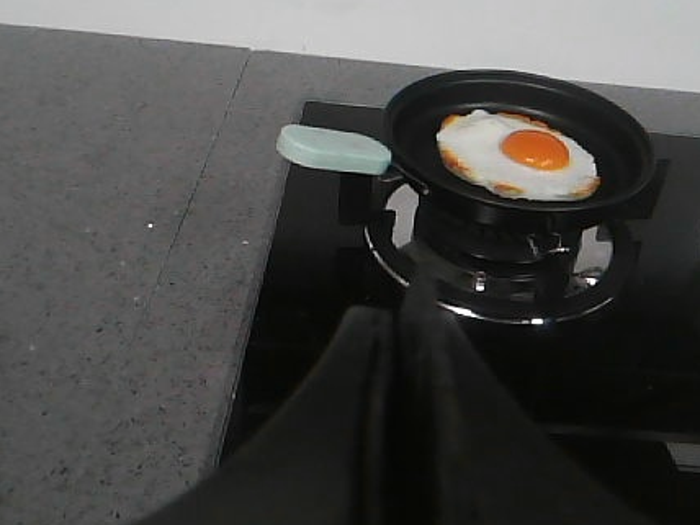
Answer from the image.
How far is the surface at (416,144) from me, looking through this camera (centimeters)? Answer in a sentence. The z-distance from the camera to the surface at (416,144) is 49.2 cm.
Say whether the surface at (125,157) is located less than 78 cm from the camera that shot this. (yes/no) yes
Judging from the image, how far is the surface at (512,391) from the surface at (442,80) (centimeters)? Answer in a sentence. The direct distance between the surface at (512,391) and the surface at (442,80) works out to 21.4 cm.
